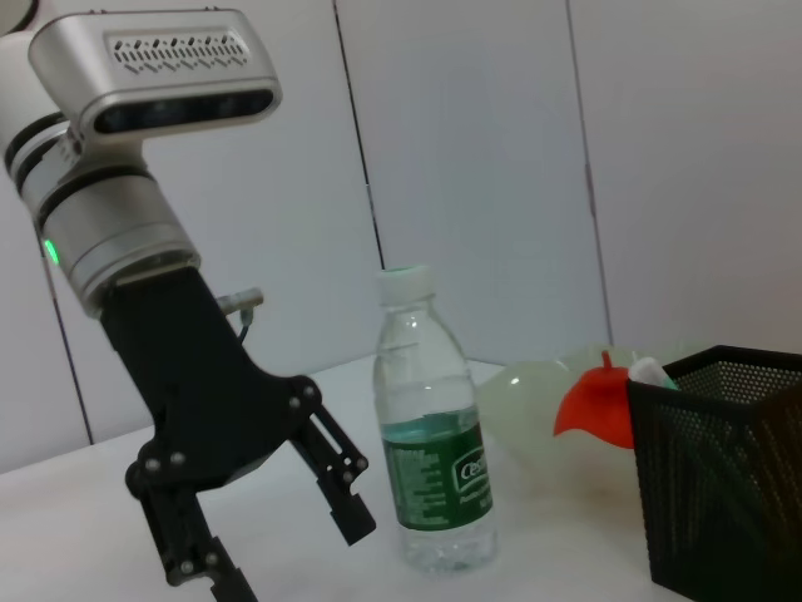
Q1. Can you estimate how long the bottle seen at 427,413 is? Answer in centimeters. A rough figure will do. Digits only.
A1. 18

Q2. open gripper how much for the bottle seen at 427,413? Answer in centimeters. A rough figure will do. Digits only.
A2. 6

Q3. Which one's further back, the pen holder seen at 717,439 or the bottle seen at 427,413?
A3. bottle

